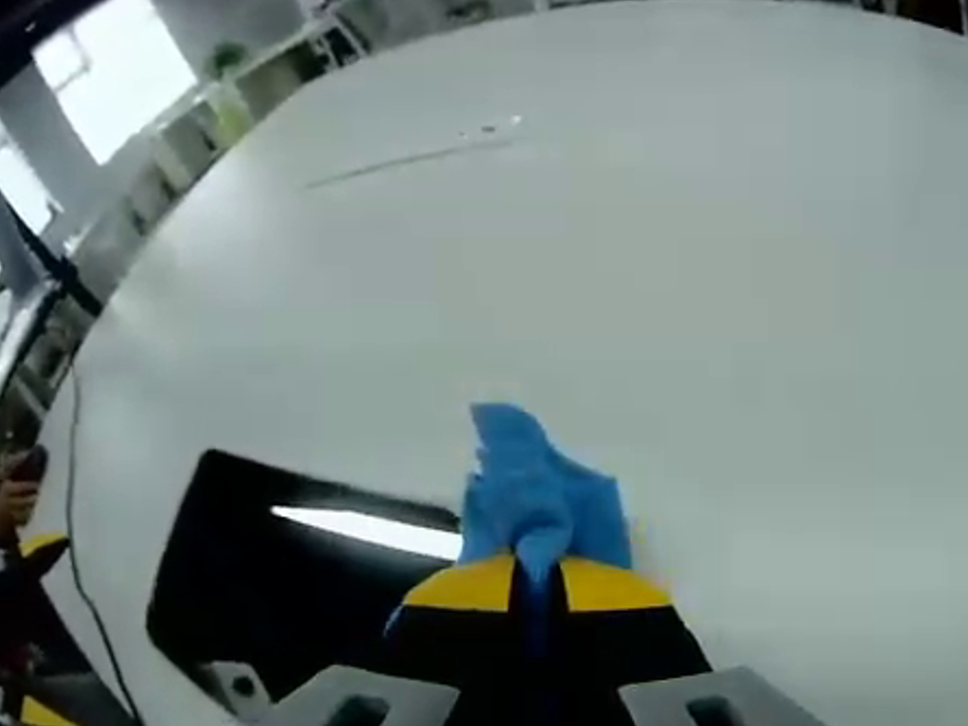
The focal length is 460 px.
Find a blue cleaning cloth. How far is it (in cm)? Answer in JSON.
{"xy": [537, 504], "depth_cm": 11.2}
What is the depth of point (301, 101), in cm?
86.0
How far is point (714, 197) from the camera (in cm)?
29.8
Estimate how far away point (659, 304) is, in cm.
25.7
